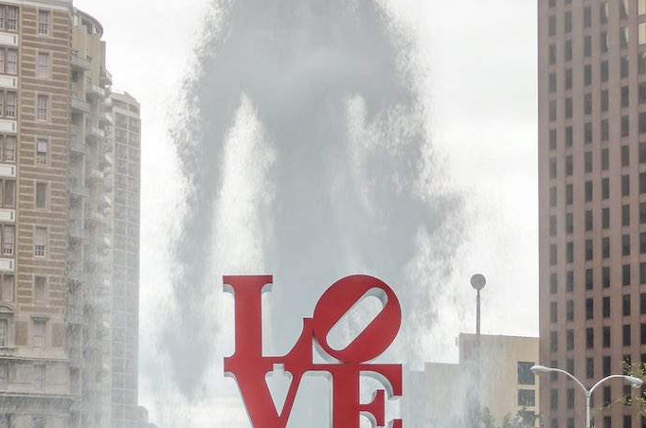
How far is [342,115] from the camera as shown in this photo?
42308 millimetres

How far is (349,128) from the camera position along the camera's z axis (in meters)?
42.3

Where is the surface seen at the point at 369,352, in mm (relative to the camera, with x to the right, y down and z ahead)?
(667, 1975, 22449)

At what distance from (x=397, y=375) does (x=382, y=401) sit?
603mm

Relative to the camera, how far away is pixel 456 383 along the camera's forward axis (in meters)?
65.0

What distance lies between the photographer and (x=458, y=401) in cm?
6169

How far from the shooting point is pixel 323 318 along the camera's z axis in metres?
22.4

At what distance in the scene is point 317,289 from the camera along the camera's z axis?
3940 centimetres

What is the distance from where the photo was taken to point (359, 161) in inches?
1642

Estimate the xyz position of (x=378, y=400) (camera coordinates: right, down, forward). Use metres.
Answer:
(0.79, 2.65, 22.40)

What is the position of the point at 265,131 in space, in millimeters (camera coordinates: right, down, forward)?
(-1494, -2157, 41311)

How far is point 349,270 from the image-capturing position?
40260 mm

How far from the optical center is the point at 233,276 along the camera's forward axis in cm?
2229
